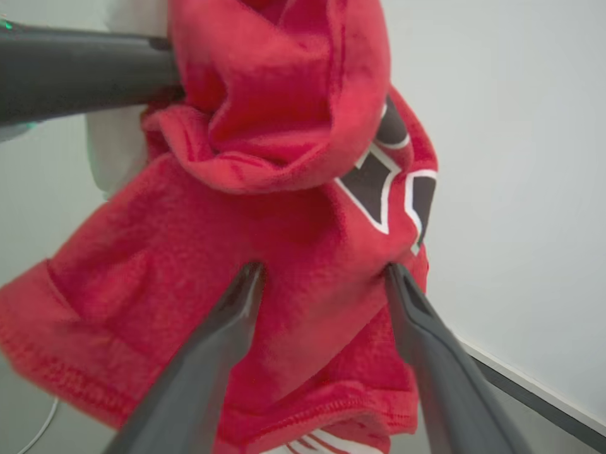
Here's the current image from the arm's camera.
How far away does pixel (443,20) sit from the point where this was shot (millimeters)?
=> 603 mm.
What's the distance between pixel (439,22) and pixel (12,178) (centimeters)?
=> 82.1 cm.
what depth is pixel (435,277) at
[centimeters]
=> 74.5 cm.
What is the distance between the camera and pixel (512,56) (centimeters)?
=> 52.8 cm.
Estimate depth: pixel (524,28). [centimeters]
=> 50.5 cm.
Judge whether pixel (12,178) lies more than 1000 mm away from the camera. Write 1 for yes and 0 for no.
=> 0
